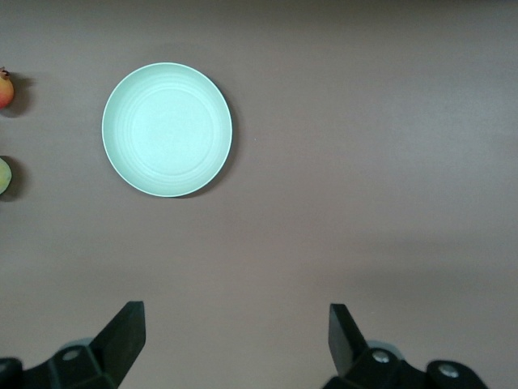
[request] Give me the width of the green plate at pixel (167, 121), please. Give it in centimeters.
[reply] 22.7 cm
